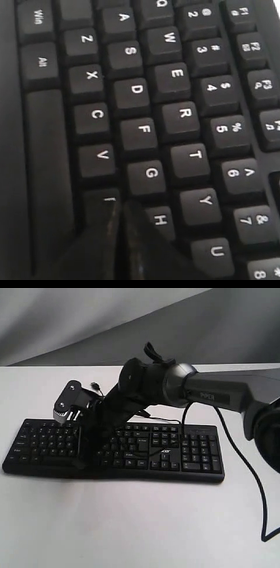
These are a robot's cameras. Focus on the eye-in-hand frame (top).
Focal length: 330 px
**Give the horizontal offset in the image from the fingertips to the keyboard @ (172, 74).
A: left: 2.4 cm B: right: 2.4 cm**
B

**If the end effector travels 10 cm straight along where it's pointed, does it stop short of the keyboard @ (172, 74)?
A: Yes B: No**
B

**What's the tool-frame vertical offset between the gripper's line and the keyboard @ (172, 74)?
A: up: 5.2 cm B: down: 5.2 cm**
A

